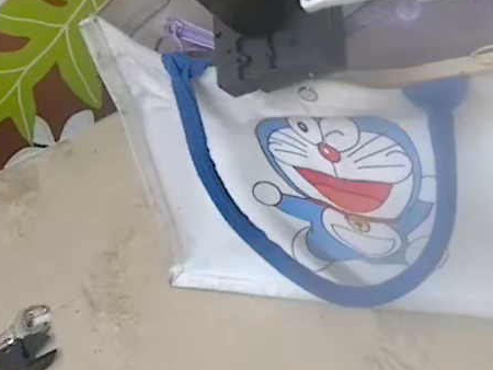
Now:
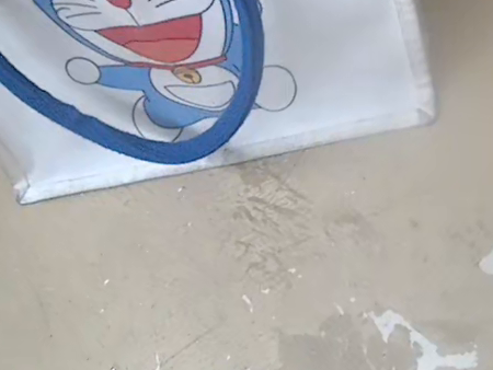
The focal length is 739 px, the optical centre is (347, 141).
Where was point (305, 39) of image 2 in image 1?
[473, 229]
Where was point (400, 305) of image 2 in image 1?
out of view
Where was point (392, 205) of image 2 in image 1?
out of view
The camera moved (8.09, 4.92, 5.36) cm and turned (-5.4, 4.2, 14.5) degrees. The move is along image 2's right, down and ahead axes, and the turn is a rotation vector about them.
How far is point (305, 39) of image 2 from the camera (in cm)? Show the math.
In image 1: (473, 229)
Lens distortion: small, but non-square pixels can throw off triangulation
Depth: about 46.0 cm
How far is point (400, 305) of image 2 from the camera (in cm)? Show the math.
In image 1: out of view, so can't triangulate
Depth: about 43.1 cm
